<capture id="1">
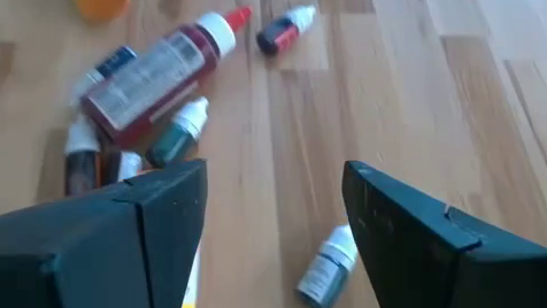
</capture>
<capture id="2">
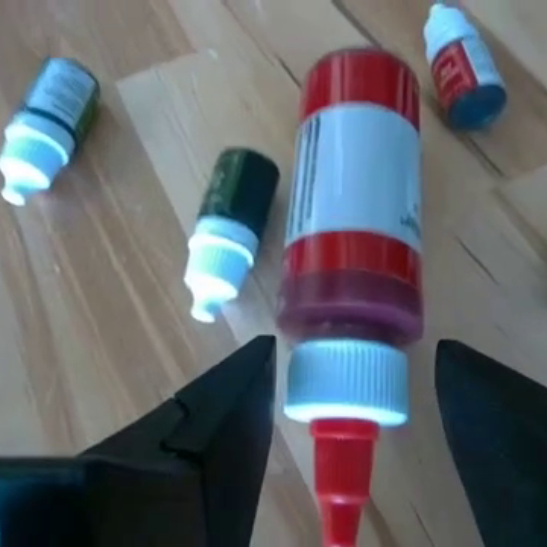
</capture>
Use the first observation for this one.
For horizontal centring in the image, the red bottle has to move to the right.
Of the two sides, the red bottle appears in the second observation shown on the right.
